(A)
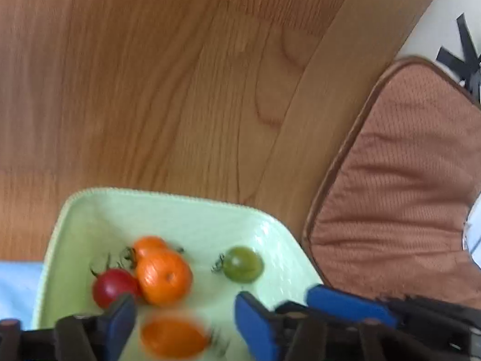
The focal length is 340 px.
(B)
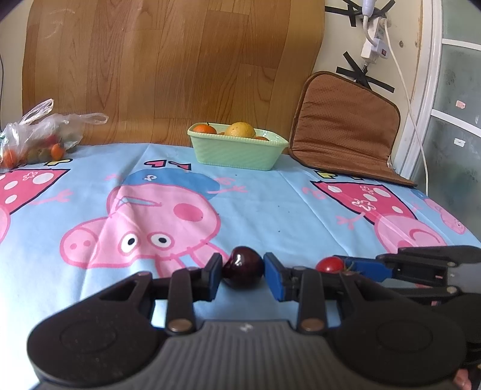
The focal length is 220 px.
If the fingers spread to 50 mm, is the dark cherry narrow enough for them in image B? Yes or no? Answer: Yes.
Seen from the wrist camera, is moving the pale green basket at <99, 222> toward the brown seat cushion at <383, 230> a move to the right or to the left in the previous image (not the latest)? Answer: Right.
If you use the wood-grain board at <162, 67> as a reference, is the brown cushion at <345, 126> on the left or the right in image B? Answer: Right.
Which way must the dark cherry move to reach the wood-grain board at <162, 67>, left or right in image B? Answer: Left.
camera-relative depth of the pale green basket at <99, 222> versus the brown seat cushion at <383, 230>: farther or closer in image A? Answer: Closer.
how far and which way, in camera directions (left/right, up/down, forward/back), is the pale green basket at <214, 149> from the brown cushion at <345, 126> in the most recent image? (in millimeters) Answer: Left: 317 mm, down: 125 mm, back: 190 mm.
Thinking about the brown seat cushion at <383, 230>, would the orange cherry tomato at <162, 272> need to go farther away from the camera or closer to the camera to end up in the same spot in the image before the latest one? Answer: Farther.
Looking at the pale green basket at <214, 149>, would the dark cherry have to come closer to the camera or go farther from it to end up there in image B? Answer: Farther.
